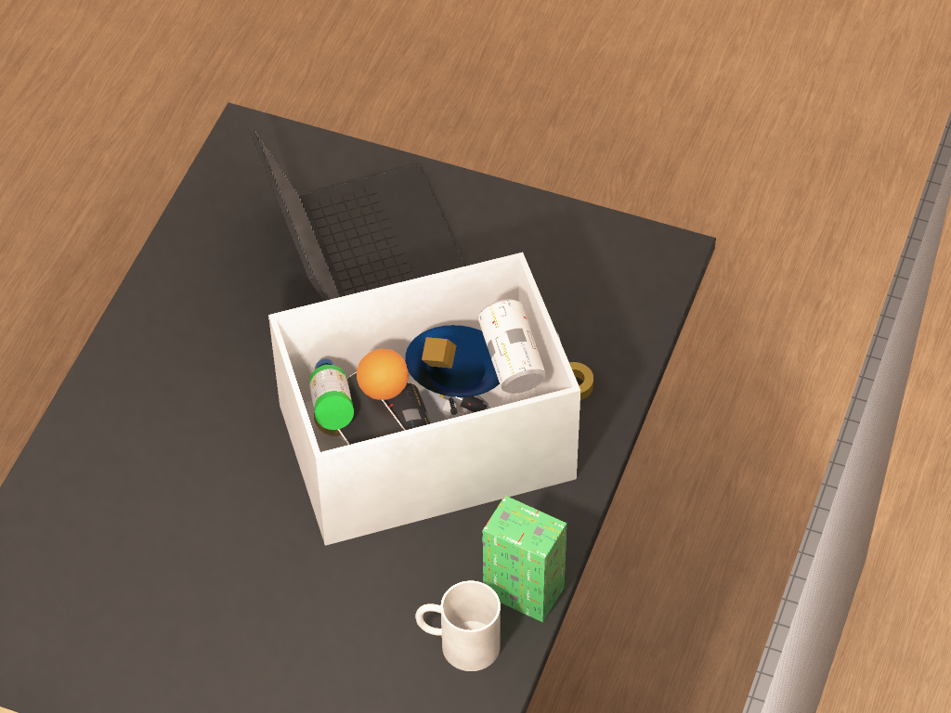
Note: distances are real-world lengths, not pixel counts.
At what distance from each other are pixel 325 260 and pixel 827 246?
1.402 metres

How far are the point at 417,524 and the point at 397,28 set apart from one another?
6.369ft

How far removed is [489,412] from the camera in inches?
129.79

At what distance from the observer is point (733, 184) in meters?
4.870

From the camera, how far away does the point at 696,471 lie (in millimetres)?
4448

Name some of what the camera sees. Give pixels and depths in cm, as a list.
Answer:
- bottle (331, 395): 335.3 cm
- plate (466, 365): 344.6 cm

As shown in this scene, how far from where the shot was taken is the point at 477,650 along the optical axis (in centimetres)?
326.0

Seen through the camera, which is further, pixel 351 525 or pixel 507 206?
pixel 507 206

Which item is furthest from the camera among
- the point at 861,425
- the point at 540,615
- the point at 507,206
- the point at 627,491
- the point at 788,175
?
the point at 788,175

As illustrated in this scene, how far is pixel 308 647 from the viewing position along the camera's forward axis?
10.920 feet

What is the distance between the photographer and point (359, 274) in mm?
3711

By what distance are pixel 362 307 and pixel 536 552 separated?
469mm

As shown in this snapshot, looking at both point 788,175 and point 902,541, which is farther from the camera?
point 788,175

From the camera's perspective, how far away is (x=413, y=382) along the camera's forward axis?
3597mm

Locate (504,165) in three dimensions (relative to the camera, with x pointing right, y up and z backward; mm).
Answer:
(60, 391, -4904)

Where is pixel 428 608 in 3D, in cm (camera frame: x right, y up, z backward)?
(-6.4, -34.3, -326.0)

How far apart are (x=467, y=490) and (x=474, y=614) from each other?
19.4 cm

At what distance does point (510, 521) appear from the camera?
3250 mm
